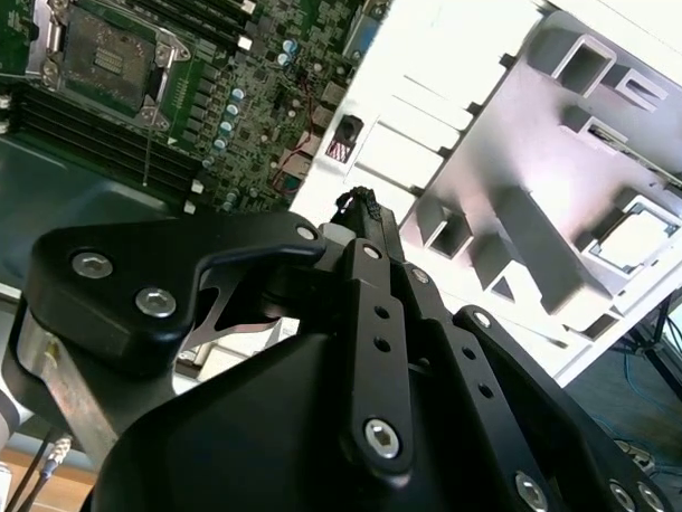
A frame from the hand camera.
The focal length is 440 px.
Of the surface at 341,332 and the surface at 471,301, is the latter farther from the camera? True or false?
True
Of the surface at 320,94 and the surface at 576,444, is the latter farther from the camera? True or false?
False
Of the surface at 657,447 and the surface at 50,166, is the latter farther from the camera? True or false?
False
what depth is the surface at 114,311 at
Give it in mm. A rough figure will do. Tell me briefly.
Looks like 69 mm.
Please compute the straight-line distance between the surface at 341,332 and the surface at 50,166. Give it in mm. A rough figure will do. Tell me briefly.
About 342 mm, straight-line.
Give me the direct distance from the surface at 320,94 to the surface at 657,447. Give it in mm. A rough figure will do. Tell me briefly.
Somewhere around 2264 mm.
